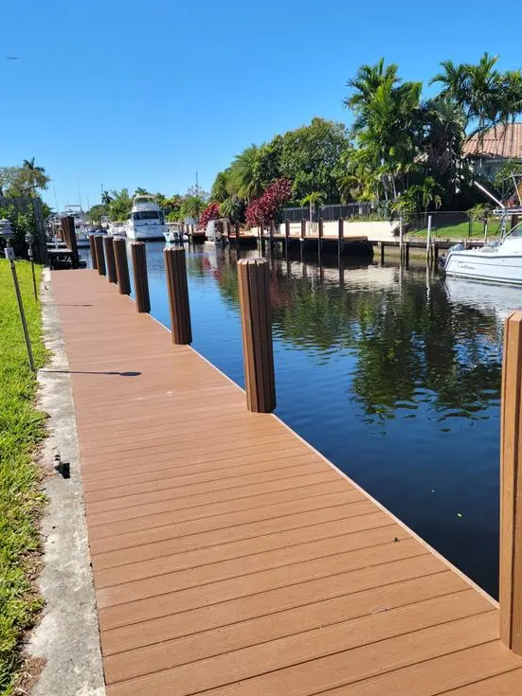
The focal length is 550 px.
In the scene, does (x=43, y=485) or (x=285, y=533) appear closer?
(x=285, y=533)

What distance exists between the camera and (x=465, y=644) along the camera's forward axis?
2553 mm

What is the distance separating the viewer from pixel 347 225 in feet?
124

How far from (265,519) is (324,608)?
904mm

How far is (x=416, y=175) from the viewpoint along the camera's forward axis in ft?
112

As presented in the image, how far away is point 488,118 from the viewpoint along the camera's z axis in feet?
111

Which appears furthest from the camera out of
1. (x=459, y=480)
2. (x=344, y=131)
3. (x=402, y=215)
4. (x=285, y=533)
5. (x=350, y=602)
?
(x=344, y=131)

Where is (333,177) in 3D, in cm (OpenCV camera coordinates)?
(580, -1375, 4442)

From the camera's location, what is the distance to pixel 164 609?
281 centimetres

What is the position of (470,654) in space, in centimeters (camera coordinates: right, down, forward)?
(93, 137, 250)

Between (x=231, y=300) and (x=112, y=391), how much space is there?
511 inches

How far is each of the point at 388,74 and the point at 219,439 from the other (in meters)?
34.2

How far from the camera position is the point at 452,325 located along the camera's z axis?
1389cm

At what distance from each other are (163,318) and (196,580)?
13741 mm

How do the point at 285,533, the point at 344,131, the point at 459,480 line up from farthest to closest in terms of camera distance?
the point at 344,131 → the point at 459,480 → the point at 285,533

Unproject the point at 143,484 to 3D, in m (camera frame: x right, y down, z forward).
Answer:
(-0.89, 1.03, 4.17)

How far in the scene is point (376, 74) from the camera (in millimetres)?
33395

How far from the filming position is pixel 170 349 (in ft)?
28.4

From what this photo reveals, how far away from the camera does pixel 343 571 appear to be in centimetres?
308

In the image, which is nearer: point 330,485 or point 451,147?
point 330,485

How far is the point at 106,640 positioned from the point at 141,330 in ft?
25.8

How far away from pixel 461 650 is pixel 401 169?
34.0 meters

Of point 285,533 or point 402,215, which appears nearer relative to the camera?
point 285,533
